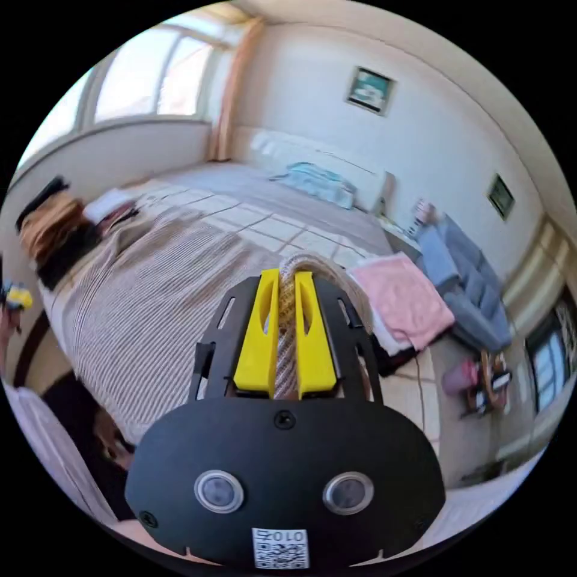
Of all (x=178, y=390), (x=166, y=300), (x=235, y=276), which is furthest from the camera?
(x=235, y=276)

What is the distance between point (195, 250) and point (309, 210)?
776mm

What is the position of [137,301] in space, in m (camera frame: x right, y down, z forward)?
(-0.324, 0.013, 0.275)

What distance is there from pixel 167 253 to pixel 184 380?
13.77 inches

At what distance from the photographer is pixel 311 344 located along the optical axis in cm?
7.4

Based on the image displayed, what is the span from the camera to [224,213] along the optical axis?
25.69 inches

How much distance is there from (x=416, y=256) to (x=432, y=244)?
214 mm

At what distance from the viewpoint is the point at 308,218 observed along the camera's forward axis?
0.864 m

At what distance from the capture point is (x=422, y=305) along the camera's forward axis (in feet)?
1.143

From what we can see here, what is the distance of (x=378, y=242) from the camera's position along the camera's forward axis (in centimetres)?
95.4

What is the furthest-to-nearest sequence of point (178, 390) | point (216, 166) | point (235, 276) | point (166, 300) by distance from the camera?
1. point (216, 166)
2. point (235, 276)
3. point (166, 300)
4. point (178, 390)

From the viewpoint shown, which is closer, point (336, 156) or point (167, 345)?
point (167, 345)

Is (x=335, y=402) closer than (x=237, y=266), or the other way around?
(x=335, y=402)

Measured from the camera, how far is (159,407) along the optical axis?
176 mm

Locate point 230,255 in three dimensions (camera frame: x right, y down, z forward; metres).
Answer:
(-0.163, -0.111, 0.450)

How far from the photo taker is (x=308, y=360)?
0.224 feet

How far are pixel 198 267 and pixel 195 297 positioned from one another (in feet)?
0.338

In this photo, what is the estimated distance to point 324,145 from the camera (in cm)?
135.0

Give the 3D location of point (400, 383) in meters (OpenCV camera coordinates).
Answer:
(0.284, 0.222, 0.337)

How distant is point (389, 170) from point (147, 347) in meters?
2.234

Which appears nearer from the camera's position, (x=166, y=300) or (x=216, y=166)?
(x=166, y=300)

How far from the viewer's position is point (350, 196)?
1347mm

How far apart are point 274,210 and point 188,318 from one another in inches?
28.35
